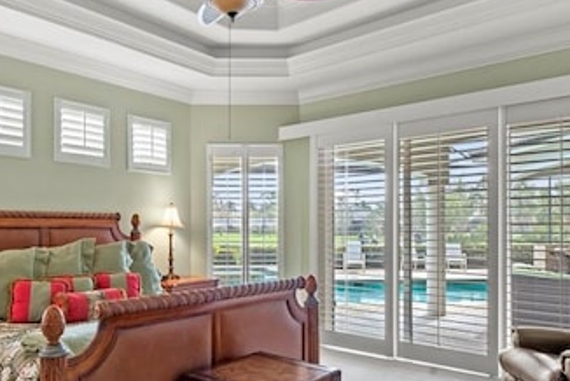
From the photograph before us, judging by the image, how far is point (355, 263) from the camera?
205 inches

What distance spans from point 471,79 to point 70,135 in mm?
3696

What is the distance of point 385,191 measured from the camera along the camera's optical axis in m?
5.06

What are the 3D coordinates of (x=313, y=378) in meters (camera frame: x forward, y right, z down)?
(2.37, 0.14, 0.93)

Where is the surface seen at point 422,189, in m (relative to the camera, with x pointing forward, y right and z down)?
(4.87, 1.28, 0.02)

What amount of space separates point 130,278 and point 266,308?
127cm

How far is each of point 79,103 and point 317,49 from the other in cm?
235

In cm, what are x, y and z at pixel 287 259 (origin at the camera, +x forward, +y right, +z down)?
(567, 1, 82)

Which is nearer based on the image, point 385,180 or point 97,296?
point 97,296

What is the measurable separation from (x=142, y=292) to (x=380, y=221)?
8.16ft

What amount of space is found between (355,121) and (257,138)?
116 cm

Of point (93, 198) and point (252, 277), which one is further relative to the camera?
point (252, 277)

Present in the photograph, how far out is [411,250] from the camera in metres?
4.85

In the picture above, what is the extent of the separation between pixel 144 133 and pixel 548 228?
152 inches

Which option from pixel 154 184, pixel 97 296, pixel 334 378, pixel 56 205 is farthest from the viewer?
pixel 154 184

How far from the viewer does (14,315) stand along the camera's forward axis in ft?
10.1

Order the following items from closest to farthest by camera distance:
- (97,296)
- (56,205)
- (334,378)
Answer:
(334,378) → (97,296) → (56,205)

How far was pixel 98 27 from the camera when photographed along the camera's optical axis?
4.11 m

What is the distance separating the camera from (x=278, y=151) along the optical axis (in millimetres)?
5786

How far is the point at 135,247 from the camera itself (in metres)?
4.30

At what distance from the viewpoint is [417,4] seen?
437 centimetres

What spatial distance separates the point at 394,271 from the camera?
4.94 metres
